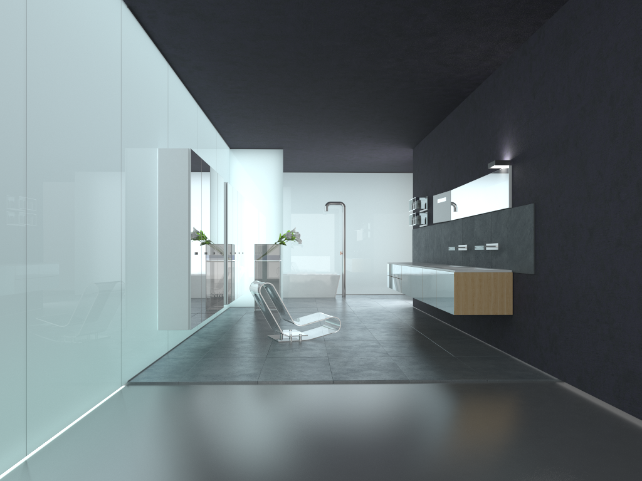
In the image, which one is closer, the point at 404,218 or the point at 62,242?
the point at 62,242

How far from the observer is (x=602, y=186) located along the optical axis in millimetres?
4853

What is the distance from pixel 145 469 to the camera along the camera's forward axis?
11.1 ft

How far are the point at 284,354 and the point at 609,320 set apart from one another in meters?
3.81

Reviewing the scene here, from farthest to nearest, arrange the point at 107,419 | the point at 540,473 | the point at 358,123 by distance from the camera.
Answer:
the point at 358,123
the point at 107,419
the point at 540,473

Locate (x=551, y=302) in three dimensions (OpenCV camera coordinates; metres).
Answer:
(2.43, 0.52, 5.85)

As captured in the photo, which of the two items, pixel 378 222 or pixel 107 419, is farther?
pixel 378 222

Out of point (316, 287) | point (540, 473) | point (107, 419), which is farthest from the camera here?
point (316, 287)

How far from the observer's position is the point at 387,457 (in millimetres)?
3582

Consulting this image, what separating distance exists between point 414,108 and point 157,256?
524 centimetres

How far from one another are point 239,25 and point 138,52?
1.12 m

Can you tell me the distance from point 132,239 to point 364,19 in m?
3.37

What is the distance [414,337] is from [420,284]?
36.2 inches

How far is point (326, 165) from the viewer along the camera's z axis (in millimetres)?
15749

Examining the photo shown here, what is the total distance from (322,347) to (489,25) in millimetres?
4482

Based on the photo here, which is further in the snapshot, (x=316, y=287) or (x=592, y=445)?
(x=316, y=287)

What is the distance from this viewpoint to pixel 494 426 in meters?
4.23

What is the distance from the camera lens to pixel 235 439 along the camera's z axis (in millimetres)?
3919

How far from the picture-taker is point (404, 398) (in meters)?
5.03

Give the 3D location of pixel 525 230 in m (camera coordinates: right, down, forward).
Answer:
(2.39, -0.26, 6.50)

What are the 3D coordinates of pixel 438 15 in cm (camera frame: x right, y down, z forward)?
(123, -248, 583)

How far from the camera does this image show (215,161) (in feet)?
36.4

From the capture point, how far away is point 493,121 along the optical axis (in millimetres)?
7641
